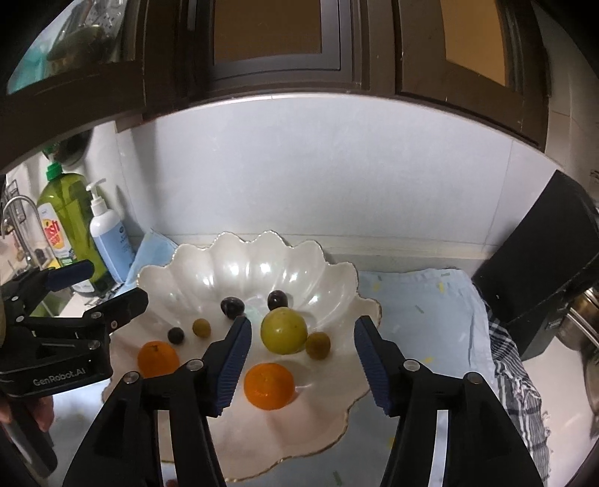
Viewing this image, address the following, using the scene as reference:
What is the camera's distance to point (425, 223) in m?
0.297

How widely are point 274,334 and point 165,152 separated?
0.276m

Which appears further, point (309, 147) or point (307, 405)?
point (309, 147)

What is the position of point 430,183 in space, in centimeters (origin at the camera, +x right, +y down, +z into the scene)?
(16.9, -9.8, 26.1)

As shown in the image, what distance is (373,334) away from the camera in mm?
98

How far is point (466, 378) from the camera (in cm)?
6.0

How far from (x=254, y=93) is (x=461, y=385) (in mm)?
391

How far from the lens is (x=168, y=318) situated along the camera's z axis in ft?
0.825

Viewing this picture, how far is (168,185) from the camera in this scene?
0.285 meters

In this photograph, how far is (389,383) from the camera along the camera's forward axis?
0.228 feet

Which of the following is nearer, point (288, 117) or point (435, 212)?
point (288, 117)

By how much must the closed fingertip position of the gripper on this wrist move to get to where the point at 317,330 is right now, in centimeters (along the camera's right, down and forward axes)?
(1.6, 4.2, 11.6)

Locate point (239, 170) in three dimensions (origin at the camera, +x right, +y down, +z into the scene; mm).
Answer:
(-81, -112, 272)

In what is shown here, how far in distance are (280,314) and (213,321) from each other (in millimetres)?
101

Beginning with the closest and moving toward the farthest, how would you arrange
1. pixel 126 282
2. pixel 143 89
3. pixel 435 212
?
pixel 143 89 → pixel 435 212 → pixel 126 282

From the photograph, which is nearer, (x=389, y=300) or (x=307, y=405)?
(x=307, y=405)

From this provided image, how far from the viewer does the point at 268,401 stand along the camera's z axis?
16.5cm

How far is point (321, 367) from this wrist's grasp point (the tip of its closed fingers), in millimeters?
107

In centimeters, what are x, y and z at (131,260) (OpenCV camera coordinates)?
(-29.3, 0.3, 31.8)

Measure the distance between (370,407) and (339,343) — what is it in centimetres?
7.3

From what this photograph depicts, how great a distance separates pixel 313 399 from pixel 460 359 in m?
0.180

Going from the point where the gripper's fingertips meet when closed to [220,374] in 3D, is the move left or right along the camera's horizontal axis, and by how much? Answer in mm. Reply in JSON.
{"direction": "left", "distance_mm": 31}

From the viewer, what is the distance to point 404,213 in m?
0.291

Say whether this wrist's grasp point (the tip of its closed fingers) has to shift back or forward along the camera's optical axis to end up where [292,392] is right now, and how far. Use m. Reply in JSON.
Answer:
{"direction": "forward", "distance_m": 0.047}

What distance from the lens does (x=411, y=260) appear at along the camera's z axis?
12.43 inches

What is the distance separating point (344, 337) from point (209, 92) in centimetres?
44.5

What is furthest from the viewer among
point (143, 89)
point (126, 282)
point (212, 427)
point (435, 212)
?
point (126, 282)
